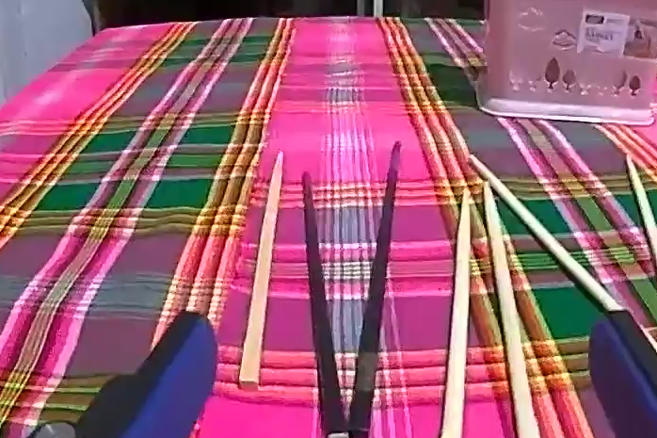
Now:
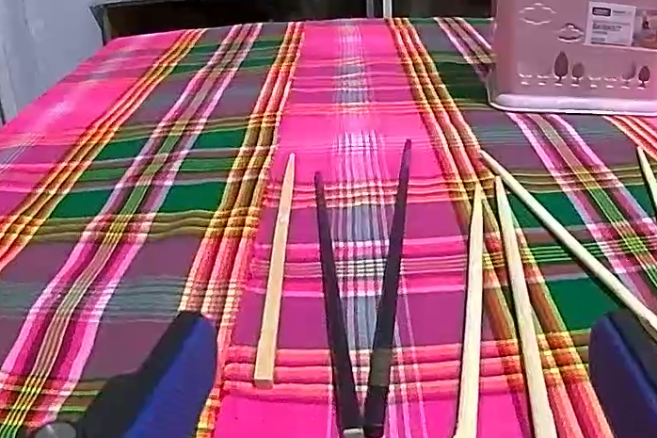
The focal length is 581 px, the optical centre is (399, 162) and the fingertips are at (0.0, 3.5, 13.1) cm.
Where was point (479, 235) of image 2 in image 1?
[467, 241]
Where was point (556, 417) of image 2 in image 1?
[541, 425]
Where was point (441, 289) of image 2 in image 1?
[428, 294]
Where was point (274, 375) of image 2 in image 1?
[259, 376]
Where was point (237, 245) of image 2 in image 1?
[224, 243]
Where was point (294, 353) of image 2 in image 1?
[279, 355]
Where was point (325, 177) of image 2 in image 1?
[313, 177]
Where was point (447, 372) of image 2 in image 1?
[433, 378]
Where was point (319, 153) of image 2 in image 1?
[308, 152]
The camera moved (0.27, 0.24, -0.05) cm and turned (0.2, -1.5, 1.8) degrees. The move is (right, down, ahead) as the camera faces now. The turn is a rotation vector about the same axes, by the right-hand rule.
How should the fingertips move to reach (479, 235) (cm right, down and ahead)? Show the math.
In image 1: (467, 241)
Lens distortion: small
Corrected for the turn = (467, 241) rotated by (-0.2, 1.5, -1.8) degrees = (485, 241)
Disparity in x = 485 − 479 = 6 px, too small to triangulate
Estimated depth ≈ 28.3 cm
Right of the camera = (x − centre x) × depth / focal length = (479 − 399) × 28.3 / 581 = 3.9 cm
Down from the camera = (y − centre y) × depth / focal length = (235 − 162) × 28.3 / 581 = 3.6 cm
Offset = (right, down, depth) − fingertips = (3.9, 3.6, 28.3) − (0.0, 3.5, 13.1) = (3.9, 0.1, 15.2) cm
If I closed now, would that point be between the fingertips? no
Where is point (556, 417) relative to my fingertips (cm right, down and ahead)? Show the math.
In image 1: (541, 425)
Lens distortion: too large to triangulate
Estimated depth ≈ 18.1 cm
Right of the camera ≈ 5.4 cm
Down from the camera ≈ 8.8 cm
Offset = (right, down, depth) − fingertips = (5.4, 8.8, 18.1) − (0.0, 3.5, 13.1) = (5.4, 5.3, 5.0) cm
If I closed now, would that point be between the fingertips? no
